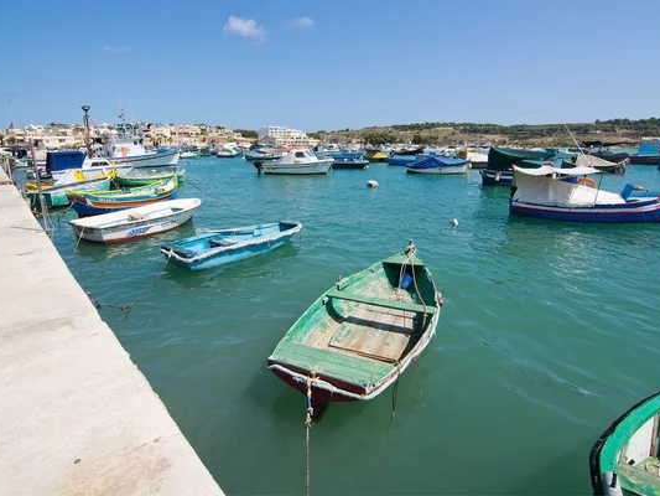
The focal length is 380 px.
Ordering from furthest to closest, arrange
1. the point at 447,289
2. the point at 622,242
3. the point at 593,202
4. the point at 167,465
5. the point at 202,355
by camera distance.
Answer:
the point at 593,202 > the point at 622,242 > the point at 447,289 > the point at 202,355 > the point at 167,465

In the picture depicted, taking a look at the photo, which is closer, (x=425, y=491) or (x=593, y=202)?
(x=425, y=491)

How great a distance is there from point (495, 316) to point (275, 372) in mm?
6503

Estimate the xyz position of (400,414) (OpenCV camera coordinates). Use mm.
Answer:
(1157, 2729, 6171)

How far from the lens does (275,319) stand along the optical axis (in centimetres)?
941

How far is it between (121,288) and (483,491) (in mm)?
10685

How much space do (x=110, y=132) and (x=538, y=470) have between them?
45.5m

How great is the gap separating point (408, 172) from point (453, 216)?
79.2ft

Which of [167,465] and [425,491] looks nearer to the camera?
[167,465]

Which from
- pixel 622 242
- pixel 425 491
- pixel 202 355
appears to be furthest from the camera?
pixel 622 242

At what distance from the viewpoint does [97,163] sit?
1167 inches

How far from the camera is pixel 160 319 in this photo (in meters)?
9.45

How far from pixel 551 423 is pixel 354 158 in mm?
54628

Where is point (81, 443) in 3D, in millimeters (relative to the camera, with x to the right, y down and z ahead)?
(-2374, 1860, 3627)

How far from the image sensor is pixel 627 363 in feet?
25.0

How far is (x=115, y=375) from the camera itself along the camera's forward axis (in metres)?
4.66

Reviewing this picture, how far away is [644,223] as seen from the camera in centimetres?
1919

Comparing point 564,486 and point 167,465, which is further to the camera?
point 564,486

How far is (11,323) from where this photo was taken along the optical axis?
579 centimetres

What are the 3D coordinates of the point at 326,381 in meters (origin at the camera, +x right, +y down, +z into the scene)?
(-0.05, 1.86, 5.29)

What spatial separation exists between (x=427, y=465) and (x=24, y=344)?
19.2 feet

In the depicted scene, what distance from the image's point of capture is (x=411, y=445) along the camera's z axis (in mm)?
5607

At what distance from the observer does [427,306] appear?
306 inches
